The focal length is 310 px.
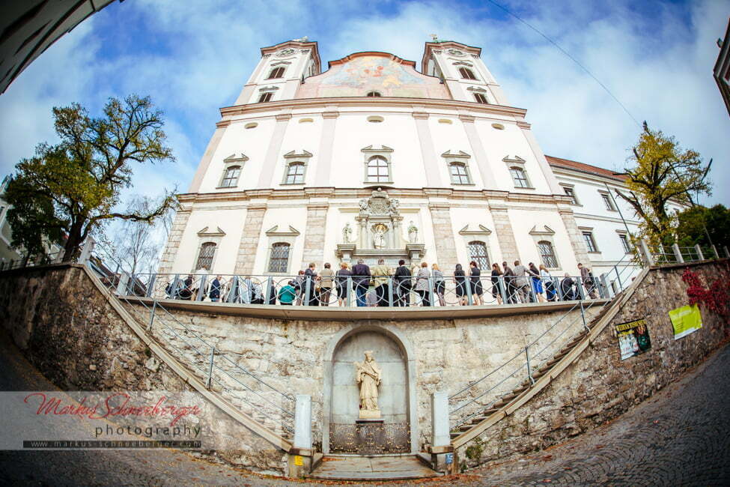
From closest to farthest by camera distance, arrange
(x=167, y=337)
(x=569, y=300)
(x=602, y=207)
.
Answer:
(x=167, y=337)
(x=569, y=300)
(x=602, y=207)

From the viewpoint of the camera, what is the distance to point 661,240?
1466 centimetres

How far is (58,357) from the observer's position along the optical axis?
27.3 feet

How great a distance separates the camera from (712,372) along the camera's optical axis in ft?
26.4

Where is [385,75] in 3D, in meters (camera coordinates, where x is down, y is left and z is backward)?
(-12.58, -1.57, -23.53)

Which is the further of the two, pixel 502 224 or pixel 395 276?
pixel 502 224

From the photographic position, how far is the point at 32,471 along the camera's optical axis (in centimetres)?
439

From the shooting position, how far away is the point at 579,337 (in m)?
8.78

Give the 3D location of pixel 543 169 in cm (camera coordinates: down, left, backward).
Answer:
(-418, -1015, -1783)

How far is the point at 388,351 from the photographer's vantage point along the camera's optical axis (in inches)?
361

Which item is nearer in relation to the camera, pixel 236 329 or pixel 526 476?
pixel 526 476

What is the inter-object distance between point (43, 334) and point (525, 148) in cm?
2276

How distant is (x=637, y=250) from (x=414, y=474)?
612 inches

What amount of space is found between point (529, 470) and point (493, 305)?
3952mm

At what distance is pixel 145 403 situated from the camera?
6.85 m

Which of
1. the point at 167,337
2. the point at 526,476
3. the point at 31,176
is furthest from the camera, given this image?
the point at 31,176

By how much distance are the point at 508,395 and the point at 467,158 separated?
42.7ft

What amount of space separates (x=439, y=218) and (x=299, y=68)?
17203 millimetres

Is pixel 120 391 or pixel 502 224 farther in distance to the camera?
pixel 502 224

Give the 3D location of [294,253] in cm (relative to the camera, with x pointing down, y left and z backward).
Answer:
(45, 314, -1402)

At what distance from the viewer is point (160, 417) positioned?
6.64m

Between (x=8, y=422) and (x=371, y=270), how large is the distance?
30.2 feet

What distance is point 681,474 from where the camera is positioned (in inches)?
173
